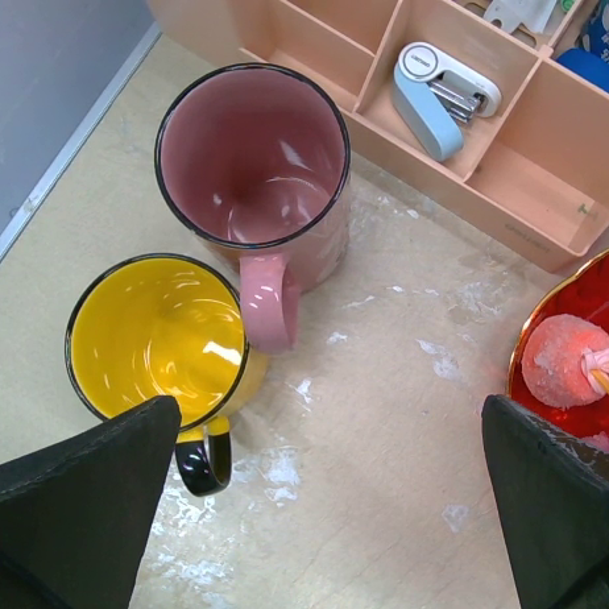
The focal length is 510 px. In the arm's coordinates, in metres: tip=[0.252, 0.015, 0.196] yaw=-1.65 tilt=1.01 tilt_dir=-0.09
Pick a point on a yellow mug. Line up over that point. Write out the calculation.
Yellow mug: pixel (156, 326)
Spot straight below the gripper: (337, 411)
Error right in the image ≈ -0.112 m
Error up in the image ≈ 0.052 m
Image right, in the arm's axes = (cos(yaw), sin(yaw)) = (cos(-1.65), sin(-1.65)) = (-0.079, -0.997)
Image up, in the arm's axes = (-sin(yaw), cos(yaw)) = (0.997, -0.079)
Move = error right × image right + error up × image up = -0.112 × (-0.079, -0.997) + 0.052 × (0.997, -0.079) = (0.061, 0.108) m
Goal = tip + move = (0.252, 0.015) + (0.061, 0.108) = (0.313, 0.123) m
Length of the move = √(0.061² + 0.108²) = 0.124 m
Lined up before moving (within 0.02 m)? 0.124 ≥ 0.02, so no
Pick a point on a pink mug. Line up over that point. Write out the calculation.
Pink mug: pixel (252, 152)
Spot straight below the gripper: (337, 411)
Error right in the image ≈ -0.049 m
Error up in the image ≈ 0.145 m
Image right, in the arm's axes = (cos(yaw), sin(yaw)) = (cos(-1.65), sin(-1.65)) = (-0.079, -0.997)
Image up, in the arm's axes = (-sin(yaw), cos(yaw)) = (0.997, -0.079)
Move = error right × image right + error up × image up = -0.049 × (-0.079, -0.997) + 0.145 × (0.997, -0.079) = (0.148, 0.037) m
Goal = tip + move = (0.252, 0.015) + (0.148, 0.037) = (0.400, 0.052) m
Length of the move = √(0.148² + 0.037²) = 0.153 m
Lined up before moving (within 0.02 m)? 0.153 ≥ 0.02, so no
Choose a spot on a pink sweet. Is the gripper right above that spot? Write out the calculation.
Pink sweet: pixel (551, 365)
Spot straight below the gripper: (337, 411)
Error right in the image ≈ 0.122 m
Error up in the image ≈ 0.026 m
Image right, in the arm's axes = (cos(yaw), sin(yaw)) = (cos(-1.65), sin(-1.65)) = (-0.079, -0.997)
Image up, in the arm's axes = (-sin(yaw), cos(yaw)) = (0.997, -0.079)
Move = error right × image right + error up × image up = 0.122 × (-0.079, -0.997) + 0.026 × (0.997, -0.079) = (0.016, -0.124) m
Goal = tip + move = (0.252, 0.015) + (0.016, -0.124) = (0.268, -0.109) m
Length of the move = √(0.016² + (-0.124)²) = 0.125 m
Lined up (within 0.02 m)? 0.125 ≥ 0.02, so no
